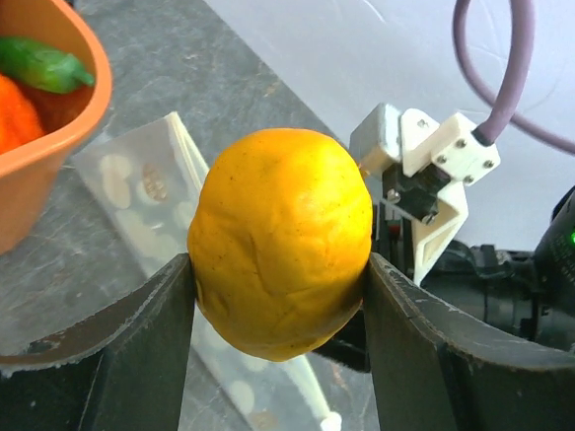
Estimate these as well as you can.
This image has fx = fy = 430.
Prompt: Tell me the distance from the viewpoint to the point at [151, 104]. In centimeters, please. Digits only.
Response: 49.7

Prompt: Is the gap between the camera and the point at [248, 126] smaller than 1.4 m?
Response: Yes

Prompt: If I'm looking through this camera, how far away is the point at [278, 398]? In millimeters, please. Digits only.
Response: 390

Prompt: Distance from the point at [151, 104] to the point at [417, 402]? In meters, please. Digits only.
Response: 0.483

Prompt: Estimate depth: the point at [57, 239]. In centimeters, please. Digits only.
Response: 35.6

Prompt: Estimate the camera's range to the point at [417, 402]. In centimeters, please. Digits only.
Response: 8.4

